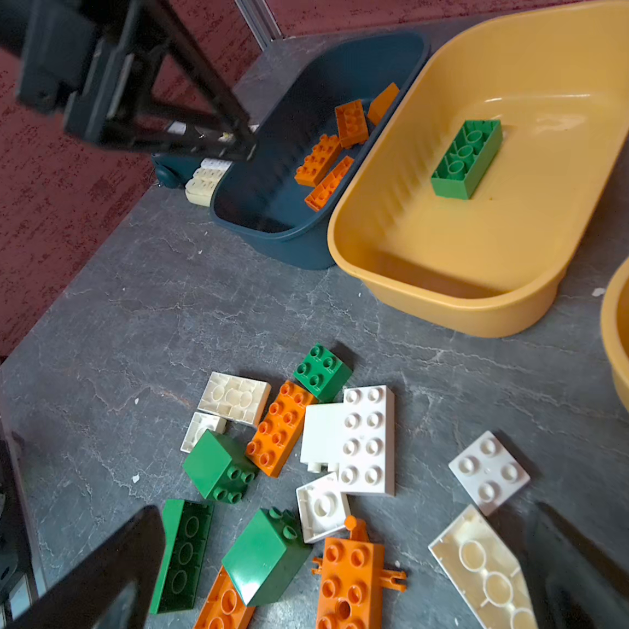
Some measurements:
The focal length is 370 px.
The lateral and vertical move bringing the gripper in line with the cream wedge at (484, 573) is 7.2 centimetres right and 9.7 centimetres down.
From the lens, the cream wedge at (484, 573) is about 18.1 centimetres away.
